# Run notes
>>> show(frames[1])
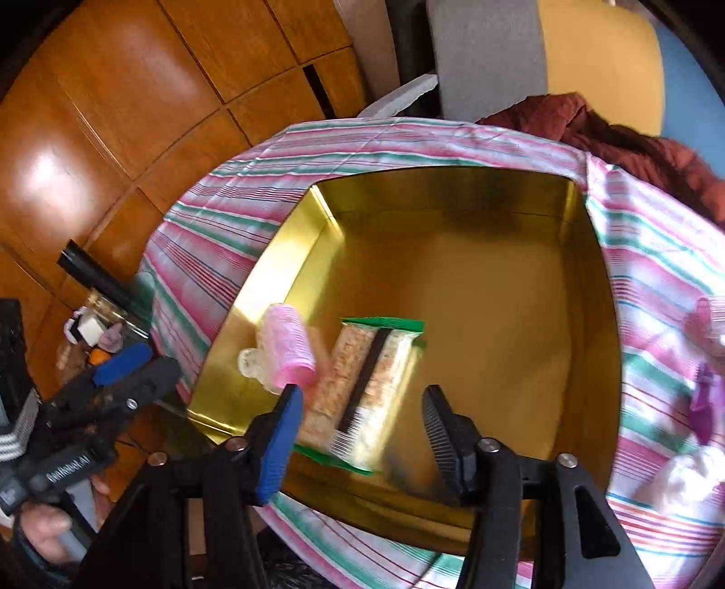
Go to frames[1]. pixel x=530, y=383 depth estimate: 15.9 cm
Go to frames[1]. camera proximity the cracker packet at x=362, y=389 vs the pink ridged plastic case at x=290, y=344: the cracker packet
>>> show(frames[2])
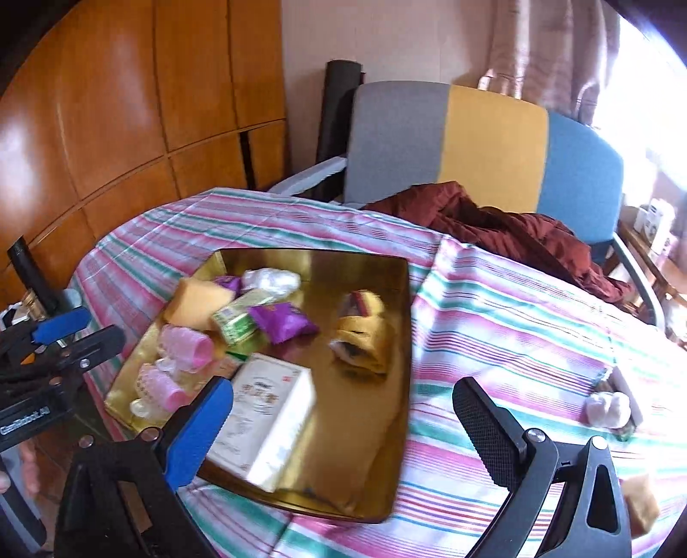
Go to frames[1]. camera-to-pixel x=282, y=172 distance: 46.6 cm
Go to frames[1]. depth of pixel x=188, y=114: 55.3 cm
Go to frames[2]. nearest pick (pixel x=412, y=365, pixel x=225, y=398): pixel x=225, y=398
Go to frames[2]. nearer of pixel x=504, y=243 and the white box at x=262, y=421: the white box at x=262, y=421
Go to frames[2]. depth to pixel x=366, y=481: 17.7 cm
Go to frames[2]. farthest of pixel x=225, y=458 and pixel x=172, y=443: pixel x=225, y=458
